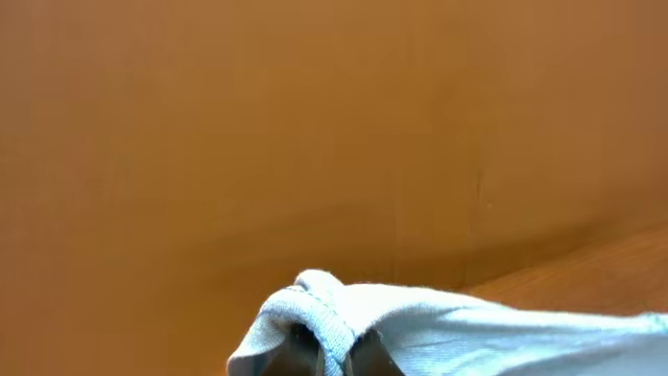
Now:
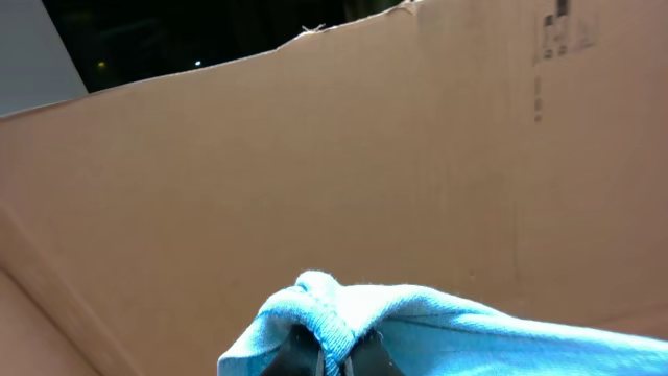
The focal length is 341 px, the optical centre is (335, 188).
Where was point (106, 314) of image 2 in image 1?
out of view
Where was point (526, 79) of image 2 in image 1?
out of view
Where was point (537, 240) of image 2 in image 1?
[506, 174]
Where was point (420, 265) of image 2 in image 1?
[354, 207]
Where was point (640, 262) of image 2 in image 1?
[603, 199]
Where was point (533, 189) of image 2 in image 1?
[519, 102]
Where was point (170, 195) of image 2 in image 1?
out of view
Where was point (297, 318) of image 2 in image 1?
on the gripper
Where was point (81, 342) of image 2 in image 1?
out of view
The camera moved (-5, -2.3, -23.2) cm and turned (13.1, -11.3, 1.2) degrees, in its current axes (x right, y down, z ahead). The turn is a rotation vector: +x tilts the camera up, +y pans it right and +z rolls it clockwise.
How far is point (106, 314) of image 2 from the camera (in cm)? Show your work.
Match in image 1: out of view, so can't triangulate
Depth ≈ 63.1 cm
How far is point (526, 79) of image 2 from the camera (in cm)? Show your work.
Match in image 1: out of view, so can't triangulate
Depth ≈ 55.0 cm
